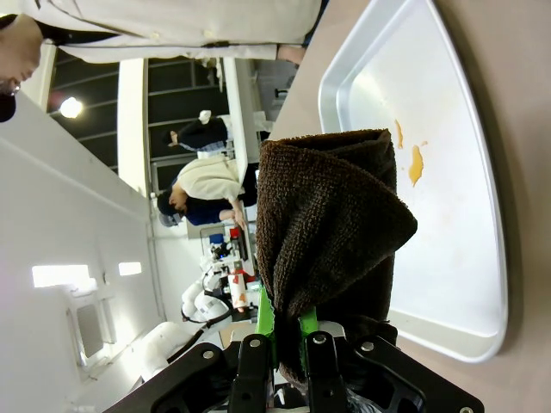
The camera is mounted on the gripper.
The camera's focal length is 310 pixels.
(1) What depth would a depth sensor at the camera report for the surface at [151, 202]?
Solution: Roughly 18.9 ft from the viewpoint.
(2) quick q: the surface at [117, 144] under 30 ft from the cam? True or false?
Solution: true
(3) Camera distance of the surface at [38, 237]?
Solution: The depth is 6.7 ft.
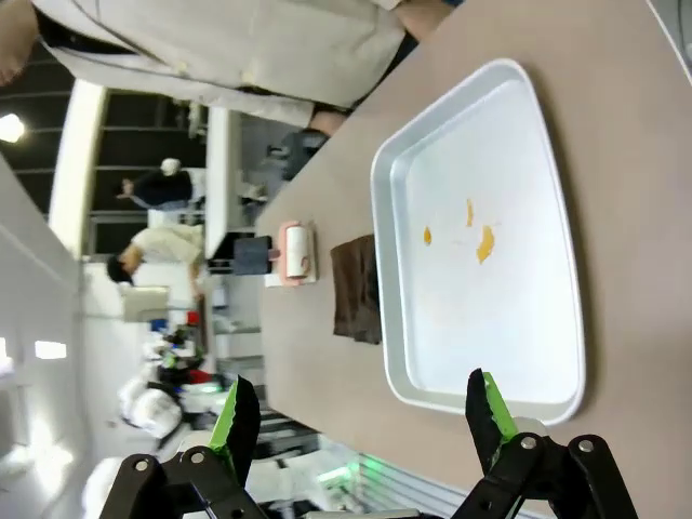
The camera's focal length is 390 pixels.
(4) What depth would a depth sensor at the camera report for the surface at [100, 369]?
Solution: Roughly 15.6 ft from the viewpoint.
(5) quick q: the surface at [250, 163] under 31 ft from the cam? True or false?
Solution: true
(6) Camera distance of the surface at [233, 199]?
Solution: The depth is 6.7 ft.
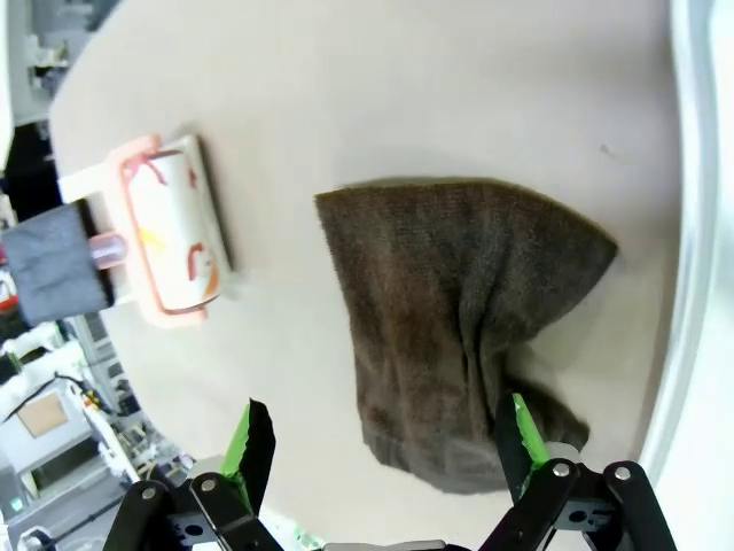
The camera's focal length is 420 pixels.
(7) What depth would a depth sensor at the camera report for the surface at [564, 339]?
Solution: Roughly 0.6 ft from the viewpoint.
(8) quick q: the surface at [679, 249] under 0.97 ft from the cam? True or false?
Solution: true
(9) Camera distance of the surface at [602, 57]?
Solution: The depth is 0.4 ft.
